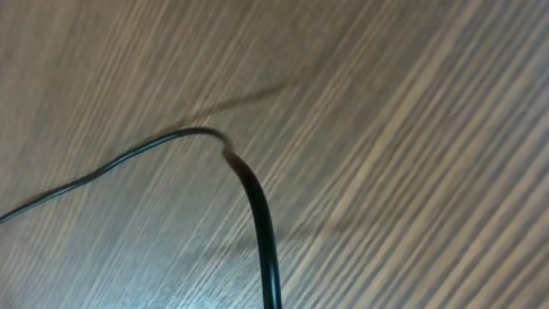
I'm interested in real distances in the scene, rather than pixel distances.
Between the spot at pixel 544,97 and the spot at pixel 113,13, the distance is 21 cm.
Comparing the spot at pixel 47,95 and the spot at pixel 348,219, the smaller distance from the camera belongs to the spot at pixel 348,219.
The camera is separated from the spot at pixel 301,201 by 20 cm.
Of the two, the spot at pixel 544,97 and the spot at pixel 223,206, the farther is the spot at pixel 223,206.
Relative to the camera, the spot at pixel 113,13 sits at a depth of 22 cm.
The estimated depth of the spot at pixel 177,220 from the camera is 22 cm.
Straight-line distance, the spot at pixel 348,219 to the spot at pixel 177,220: 9 cm.
